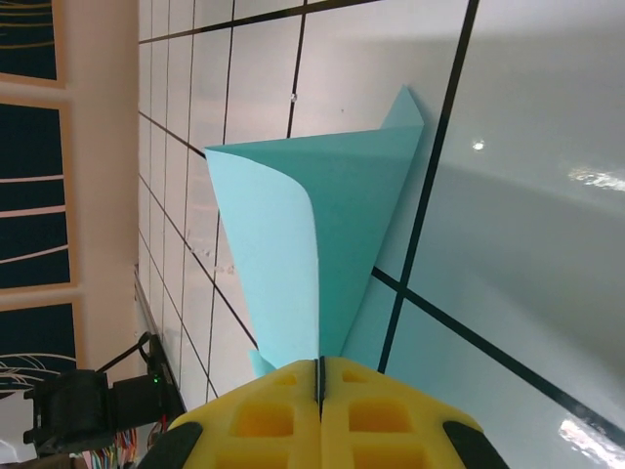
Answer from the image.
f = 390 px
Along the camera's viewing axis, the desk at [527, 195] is 10.0 centimetres out.
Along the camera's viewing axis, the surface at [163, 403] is 49.0 centimetres out.
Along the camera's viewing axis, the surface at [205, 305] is 35.7 centimetres out.
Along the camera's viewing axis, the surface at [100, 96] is 61.2 centimetres out.
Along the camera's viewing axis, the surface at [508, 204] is 10.5 centimetres out.
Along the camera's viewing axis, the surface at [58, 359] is 74.5 centimetres out.
